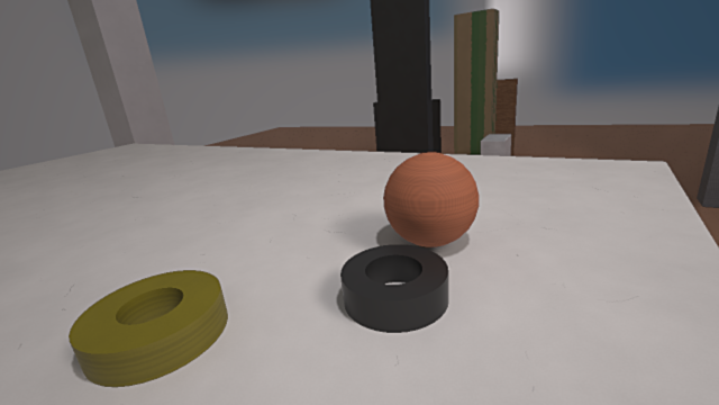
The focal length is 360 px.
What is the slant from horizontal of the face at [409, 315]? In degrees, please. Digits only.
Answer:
90
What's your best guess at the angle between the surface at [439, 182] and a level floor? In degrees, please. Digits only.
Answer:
52
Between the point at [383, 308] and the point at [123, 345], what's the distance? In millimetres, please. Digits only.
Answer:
119
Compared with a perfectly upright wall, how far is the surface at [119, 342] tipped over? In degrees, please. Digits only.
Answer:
90
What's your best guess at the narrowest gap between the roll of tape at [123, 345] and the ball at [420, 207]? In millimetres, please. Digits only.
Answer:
115
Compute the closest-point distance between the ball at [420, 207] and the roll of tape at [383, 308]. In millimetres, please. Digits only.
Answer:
13
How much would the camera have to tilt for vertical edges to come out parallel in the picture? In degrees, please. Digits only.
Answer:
20
